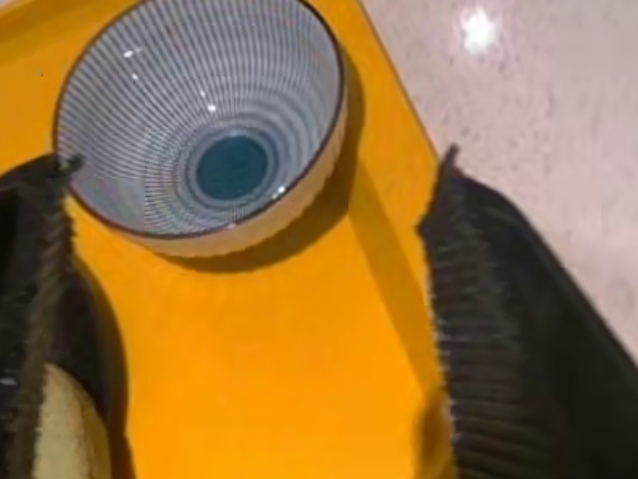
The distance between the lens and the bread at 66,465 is 35.7 centimetres.
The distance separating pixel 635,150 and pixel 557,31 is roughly 6.3 centimetres.
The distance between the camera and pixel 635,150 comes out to 41.0 centimetres.
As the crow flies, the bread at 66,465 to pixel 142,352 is 6.7 centimetres.
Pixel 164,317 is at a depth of 41.7 centimetres.
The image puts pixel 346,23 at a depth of 42.7 centimetres.
